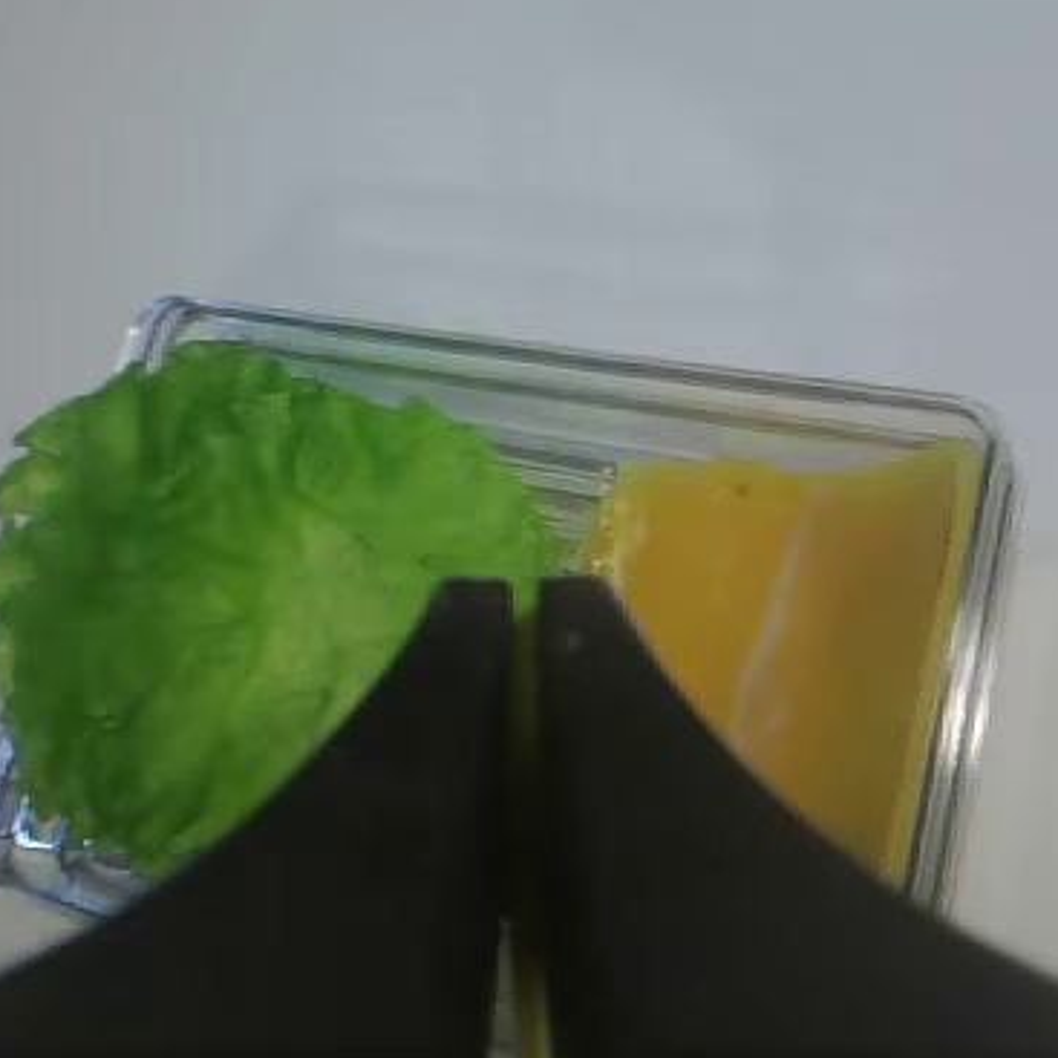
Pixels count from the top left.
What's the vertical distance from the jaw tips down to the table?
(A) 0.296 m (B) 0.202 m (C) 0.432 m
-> B
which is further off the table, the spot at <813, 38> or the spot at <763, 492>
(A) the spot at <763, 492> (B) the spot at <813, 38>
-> A
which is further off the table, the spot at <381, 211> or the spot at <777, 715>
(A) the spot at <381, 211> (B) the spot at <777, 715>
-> B
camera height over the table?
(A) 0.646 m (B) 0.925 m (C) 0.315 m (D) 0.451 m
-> C
